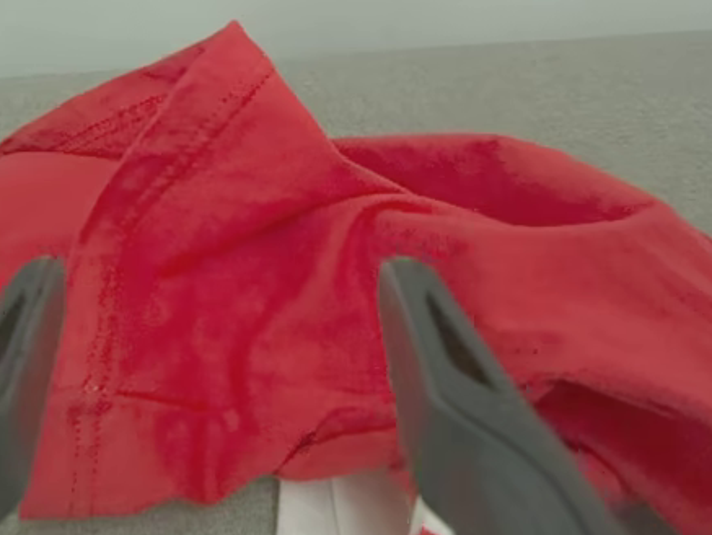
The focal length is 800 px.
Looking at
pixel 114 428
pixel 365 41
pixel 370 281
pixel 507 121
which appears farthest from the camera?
pixel 365 41

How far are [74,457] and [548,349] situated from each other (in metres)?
0.11

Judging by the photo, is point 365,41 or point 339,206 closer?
point 339,206

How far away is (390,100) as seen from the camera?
37.0 cm

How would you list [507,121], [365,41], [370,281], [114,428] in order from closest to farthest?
[114,428] < [370,281] < [507,121] < [365,41]

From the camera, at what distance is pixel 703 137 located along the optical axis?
0.37 meters

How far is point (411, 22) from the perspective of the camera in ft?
1.93

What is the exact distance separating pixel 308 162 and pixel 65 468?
9.9 cm

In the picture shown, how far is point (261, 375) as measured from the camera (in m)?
0.21

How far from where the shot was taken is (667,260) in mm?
197

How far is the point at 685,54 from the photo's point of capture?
0.45m

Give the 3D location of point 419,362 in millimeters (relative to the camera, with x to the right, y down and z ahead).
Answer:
(6, 10, 90)

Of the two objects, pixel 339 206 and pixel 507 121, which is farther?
pixel 507 121

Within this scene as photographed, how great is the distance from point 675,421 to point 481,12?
0.47 m

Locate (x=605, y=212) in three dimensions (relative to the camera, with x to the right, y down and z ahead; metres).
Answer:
(0.063, -0.015, 0.221)

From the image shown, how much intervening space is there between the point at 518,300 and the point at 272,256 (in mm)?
70

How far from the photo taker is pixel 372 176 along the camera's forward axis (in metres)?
0.22

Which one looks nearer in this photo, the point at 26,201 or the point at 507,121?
the point at 26,201

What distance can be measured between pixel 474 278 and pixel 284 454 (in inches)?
2.50

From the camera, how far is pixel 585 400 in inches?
7.51

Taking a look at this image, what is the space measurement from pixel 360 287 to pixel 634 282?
66 mm

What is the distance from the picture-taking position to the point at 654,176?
34.1cm

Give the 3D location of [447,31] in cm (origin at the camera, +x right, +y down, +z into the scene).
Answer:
(6.7, -17.6, 60.4)
